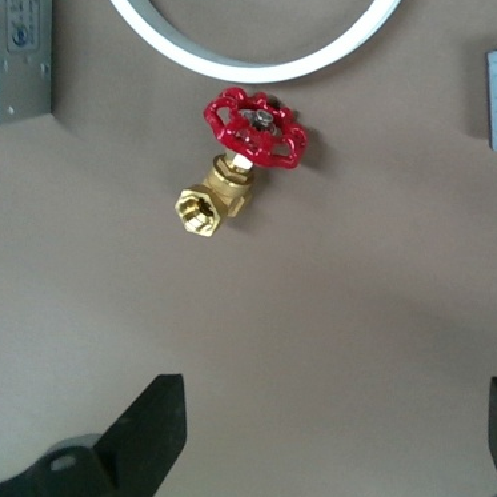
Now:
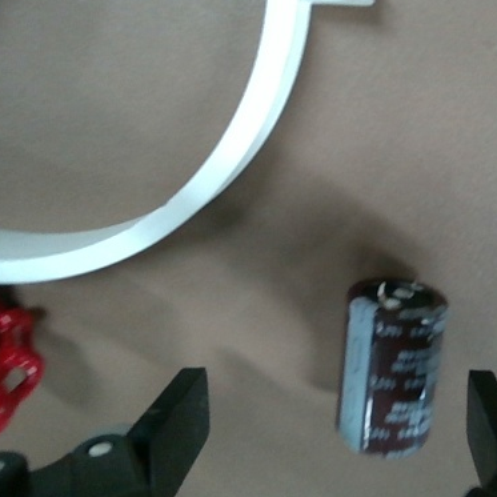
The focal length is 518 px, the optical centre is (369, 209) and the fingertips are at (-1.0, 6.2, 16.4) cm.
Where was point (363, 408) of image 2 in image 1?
out of view
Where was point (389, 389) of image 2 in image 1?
out of view
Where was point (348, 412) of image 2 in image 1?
[496, 128]
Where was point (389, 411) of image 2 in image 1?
out of view
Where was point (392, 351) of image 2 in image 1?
out of view
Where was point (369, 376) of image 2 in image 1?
out of view
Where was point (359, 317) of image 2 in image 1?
[494, 61]
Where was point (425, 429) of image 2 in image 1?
out of view
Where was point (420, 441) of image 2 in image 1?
out of view
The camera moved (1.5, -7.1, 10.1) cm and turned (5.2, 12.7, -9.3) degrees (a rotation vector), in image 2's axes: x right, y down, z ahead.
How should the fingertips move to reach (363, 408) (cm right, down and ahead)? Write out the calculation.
In image 1: out of view, so can't triangulate
Estimated depth ≈ 15.1 cm
Right of the camera = (x - centre x) · depth / focal length = (363 - 369) · 15.1 / 518 = -0.2 cm
Down from the camera = (y - centre y) · depth / focal length = (408 - 209) · 15.1 / 518 = 5.8 cm
Offset = (right, down, depth) - fingertips = (-0.2, 5.8, 15.1) - (-1.0, 6.2, 16.4) = (0.8, -0.4, -1.3) cm
Would the fingertips close on that exact spot? yes
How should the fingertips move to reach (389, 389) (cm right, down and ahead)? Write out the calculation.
In image 1: out of view, so can't triangulate
Estimated depth ≈ 14.9 cm
Right of the camera = (x - centre x) · depth / focal length = (389 - 369) · 14.9 / 518 = 0.6 cm
Down from the camera = (y - centre y) · depth / focal length = (389 - 209) · 14.9 / 518 = 5.2 cm
Offset = (right, down, depth) - fingertips = (0.6, 5.2, 14.9) - (-1.0, 6.2, 16.4) = (1.6, -1.0, -1.5) cm
Would the fingertips close on that exact spot? maybe
